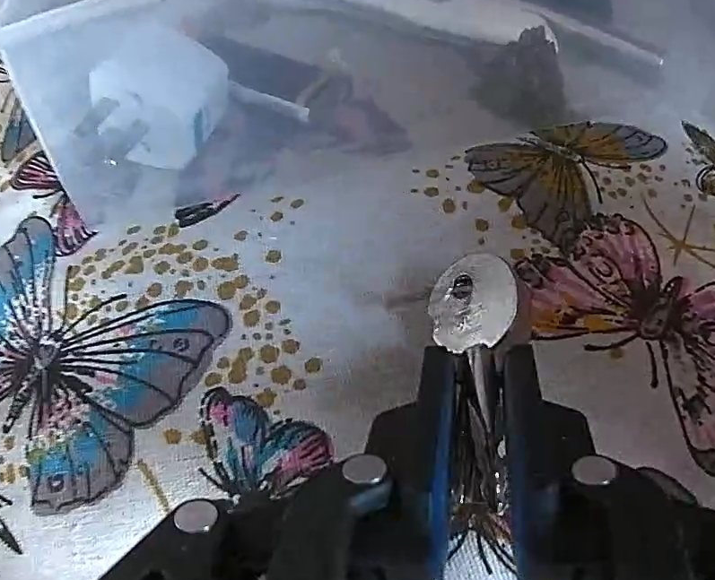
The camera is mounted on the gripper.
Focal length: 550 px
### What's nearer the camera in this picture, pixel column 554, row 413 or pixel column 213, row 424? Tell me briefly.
I'd say pixel column 554, row 413.

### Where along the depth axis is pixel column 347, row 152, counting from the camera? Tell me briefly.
That's 167 millimetres.

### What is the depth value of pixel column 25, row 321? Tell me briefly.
About 140 millimetres.

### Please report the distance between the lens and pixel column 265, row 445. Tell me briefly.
I'd say 124 millimetres.

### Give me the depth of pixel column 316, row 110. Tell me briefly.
Pixel column 316, row 110 sits about 148 millimetres away.

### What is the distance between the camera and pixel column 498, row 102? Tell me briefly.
I'd estimate 165 millimetres.

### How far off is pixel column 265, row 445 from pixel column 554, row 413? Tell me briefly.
My estimate is 67 millimetres.

